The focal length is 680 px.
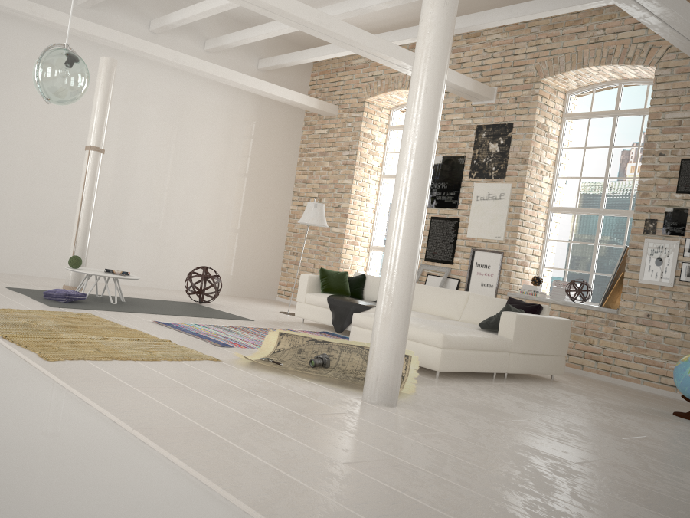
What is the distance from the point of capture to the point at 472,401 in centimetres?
550

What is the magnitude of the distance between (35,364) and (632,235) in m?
6.96

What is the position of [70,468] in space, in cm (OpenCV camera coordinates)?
(-104, 80, 250)

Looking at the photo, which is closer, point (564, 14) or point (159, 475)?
point (159, 475)

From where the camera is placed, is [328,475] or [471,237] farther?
[471,237]

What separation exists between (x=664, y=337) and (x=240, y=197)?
22.7 feet

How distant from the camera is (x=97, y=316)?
21.3 ft

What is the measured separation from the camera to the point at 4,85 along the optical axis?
904cm

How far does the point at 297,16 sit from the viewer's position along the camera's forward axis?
743 cm

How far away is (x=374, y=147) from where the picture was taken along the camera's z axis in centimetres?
1214

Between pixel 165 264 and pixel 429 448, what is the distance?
821 centimetres

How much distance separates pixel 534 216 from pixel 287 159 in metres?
4.86

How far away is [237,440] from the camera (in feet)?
10.6

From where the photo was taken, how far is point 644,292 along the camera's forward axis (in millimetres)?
8373

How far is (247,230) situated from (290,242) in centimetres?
94

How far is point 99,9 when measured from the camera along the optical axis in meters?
9.91

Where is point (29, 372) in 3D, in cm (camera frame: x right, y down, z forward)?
(-187, 68, 385)

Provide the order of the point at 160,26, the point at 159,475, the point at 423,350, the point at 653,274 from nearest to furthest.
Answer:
the point at 159,475 → the point at 423,350 → the point at 653,274 → the point at 160,26

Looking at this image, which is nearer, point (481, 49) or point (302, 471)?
point (302, 471)

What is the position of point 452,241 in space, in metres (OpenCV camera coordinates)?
(1.54, -0.25, 10.25)

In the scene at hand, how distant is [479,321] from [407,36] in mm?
4117

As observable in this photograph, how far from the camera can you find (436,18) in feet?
15.4

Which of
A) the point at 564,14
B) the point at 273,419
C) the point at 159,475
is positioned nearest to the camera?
the point at 159,475
